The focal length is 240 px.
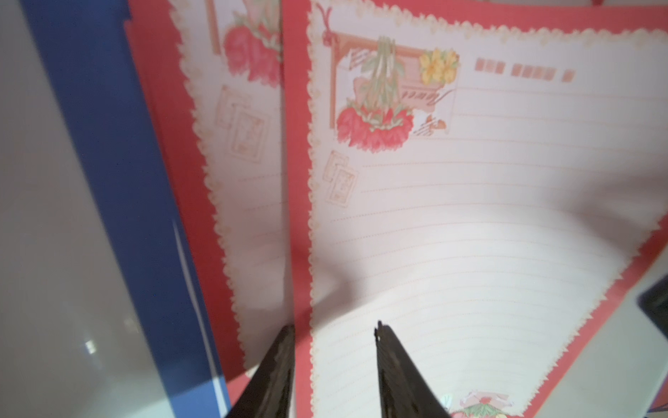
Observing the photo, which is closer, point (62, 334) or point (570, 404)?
point (62, 334)

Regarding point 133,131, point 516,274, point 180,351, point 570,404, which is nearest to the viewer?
point 133,131

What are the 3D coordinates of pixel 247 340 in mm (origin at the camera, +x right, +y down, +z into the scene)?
(-33, 47, 93)

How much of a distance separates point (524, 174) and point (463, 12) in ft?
0.208

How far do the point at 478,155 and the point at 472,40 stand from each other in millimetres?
37

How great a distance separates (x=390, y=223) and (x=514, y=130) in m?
0.057

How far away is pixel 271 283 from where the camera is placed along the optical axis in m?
0.090

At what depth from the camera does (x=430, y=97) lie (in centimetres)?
8.1

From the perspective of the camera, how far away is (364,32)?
0.069 meters

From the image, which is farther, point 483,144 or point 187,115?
point 483,144

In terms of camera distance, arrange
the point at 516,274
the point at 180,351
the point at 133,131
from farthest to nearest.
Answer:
the point at 516,274
the point at 180,351
the point at 133,131

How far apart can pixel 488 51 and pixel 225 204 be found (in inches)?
3.88

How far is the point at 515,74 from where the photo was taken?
3.27 inches

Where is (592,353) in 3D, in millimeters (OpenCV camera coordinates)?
(150, 79, 140)

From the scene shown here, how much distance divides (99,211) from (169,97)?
34 millimetres

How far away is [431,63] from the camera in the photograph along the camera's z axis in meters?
0.077

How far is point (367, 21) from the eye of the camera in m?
0.068

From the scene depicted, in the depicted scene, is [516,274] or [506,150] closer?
[506,150]

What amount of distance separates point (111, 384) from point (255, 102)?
3.69 inches

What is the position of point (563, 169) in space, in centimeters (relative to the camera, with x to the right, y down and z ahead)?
(9.6, -1.5, 9.9)

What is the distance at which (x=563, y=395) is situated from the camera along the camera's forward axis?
0.154m

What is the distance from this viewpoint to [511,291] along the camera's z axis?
12.6 centimetres

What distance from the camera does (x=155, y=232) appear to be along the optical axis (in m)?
0.070
